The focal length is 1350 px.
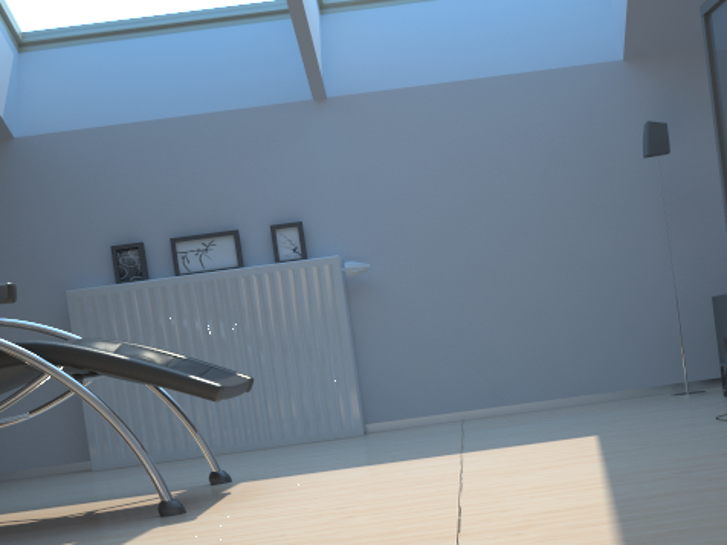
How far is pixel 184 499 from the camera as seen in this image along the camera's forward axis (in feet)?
14.0

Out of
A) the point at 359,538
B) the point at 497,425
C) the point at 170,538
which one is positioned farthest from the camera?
the point at 497,425

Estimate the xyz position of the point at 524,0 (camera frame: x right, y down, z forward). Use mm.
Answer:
(743, -1243, 6309)

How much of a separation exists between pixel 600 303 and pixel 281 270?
1421 millimetres

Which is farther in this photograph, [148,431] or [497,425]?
[148,431]

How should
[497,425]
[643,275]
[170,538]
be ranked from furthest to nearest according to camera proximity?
[643,275], [497,425], [170,538]

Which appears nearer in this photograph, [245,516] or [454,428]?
[245,516]

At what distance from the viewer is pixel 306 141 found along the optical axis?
614cm

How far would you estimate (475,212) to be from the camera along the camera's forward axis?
19.9 ft

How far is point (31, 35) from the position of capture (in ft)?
21.4

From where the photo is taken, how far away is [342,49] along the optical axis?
6.28m

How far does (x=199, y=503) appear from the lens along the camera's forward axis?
162 inches

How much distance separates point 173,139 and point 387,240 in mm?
1041

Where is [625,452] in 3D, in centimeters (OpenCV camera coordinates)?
(76, 52, 385)

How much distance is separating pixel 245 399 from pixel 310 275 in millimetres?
614

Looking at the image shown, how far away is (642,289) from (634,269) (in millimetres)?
95

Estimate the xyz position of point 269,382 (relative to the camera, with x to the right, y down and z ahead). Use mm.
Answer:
(-410, 483, 5990)

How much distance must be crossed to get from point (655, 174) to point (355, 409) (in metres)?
1.70

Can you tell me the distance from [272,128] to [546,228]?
1.29m

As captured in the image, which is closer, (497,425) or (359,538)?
(359,538)

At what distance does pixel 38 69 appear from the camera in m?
6.44

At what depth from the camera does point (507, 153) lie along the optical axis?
6072 mm

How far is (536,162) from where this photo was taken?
606 cm
